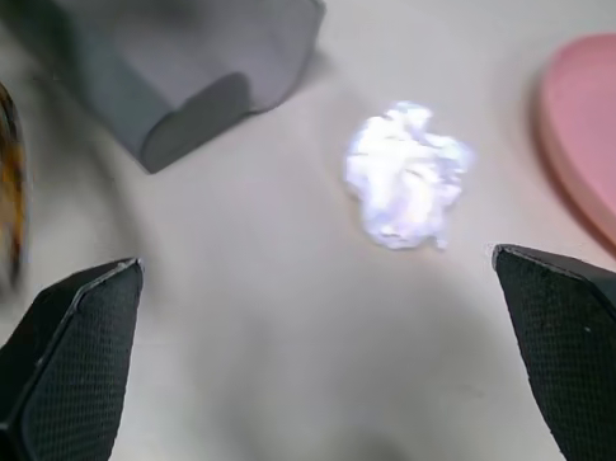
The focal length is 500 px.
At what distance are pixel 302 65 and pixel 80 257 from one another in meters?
0.157

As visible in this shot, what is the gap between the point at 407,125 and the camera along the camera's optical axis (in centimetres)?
22.2

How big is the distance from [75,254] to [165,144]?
0.057 metres

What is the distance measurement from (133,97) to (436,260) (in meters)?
0.144

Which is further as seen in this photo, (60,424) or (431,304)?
(431,304)

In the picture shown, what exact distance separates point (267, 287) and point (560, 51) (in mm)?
248

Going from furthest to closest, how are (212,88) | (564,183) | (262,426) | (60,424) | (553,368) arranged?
(564,183) > (212,88) > (262,426) > (553,368) > (60,424)

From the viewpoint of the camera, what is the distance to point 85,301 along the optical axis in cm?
7.1

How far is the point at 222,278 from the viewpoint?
0.640 ft

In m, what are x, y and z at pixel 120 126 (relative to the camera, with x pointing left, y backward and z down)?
(0.075, -0.195, -0.041)

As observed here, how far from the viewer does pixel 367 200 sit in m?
0.221

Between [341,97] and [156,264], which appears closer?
[156,264]

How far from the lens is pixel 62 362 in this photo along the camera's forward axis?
0.063m

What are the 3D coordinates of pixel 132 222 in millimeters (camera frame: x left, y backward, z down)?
(71, -199, -3)

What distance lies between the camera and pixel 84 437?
0.221 feet

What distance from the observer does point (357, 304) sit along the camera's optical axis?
20.3 centimetres

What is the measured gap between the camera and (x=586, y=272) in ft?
0.263

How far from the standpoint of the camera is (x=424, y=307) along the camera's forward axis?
8.23 inches

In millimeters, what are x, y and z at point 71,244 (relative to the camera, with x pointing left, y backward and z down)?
(91, -186, 5)

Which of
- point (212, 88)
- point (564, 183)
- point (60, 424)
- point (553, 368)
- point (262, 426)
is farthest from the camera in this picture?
point (564, 183)

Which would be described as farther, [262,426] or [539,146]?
[539,146]

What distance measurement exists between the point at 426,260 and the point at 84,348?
17.7 cm

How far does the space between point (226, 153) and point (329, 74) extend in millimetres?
88
